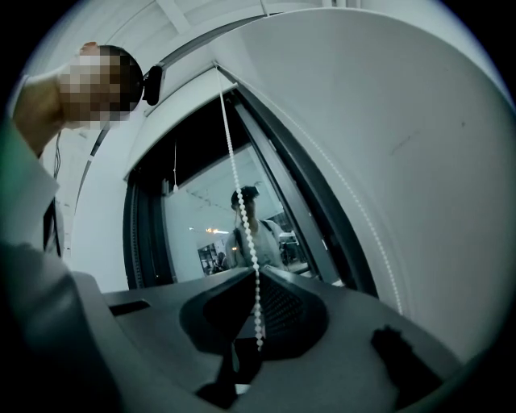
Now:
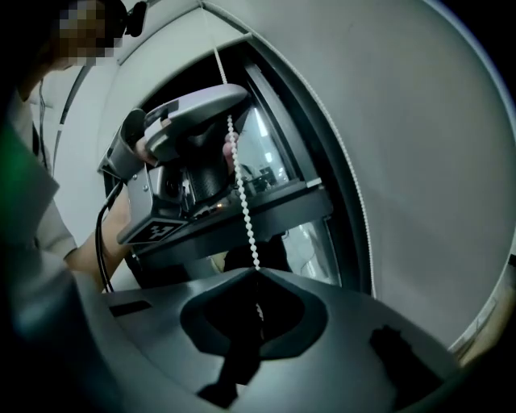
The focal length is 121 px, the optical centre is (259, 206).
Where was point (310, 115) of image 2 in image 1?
[331, 219]
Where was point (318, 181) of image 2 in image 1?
[339, 282]
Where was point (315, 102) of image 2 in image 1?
[337, 201]
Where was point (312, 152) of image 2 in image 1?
[333, 251]
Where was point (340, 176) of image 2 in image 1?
[361, 283]
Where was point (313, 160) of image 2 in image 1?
[333, 260]
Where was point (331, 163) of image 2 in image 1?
[353, 272]
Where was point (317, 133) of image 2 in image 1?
[339, 240]
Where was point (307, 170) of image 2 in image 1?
[327, 273]
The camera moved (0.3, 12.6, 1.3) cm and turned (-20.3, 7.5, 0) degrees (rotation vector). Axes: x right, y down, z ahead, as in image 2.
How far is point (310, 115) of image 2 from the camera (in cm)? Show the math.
Match in image 1: (331, 219)
Lens distortion: too large to triangulate
Depth by eye ≈ 19.3 cm
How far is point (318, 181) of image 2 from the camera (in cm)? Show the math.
Match in image 1: (339, 282)
Lens distortion: too large to triangulate
Depth by eye ≈ 24.1 cm
